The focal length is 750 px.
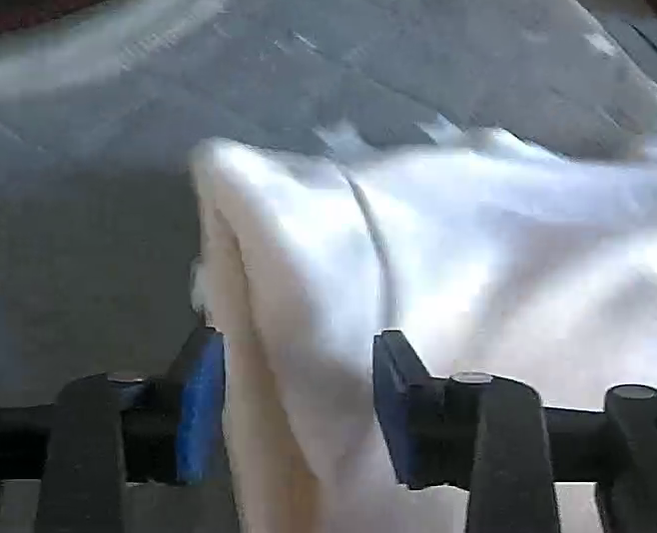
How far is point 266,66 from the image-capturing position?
288mm

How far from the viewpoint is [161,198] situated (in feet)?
0.762

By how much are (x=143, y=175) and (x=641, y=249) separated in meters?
0.166

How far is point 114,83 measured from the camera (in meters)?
0.262

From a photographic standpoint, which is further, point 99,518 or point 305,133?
point 305,133

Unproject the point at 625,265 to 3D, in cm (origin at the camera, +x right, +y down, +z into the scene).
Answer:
(9.5, 0.1, 22.4)

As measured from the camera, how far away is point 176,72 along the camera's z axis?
0.274 metres

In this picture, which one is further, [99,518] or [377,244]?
[377,244]

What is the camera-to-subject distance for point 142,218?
0.741 ft

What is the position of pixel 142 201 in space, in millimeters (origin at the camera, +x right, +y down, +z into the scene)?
(-59, -20, 230)

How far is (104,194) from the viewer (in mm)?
227

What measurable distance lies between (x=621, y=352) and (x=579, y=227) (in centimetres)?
4.9

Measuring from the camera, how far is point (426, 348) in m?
0.181

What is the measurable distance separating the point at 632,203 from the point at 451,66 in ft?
0.374

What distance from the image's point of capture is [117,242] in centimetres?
21.8

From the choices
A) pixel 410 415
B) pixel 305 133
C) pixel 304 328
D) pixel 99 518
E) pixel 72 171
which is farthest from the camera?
pixel 305 133

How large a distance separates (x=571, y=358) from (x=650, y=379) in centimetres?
2.8

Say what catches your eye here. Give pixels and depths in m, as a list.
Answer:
- white garment (543, 264): 0.215 m
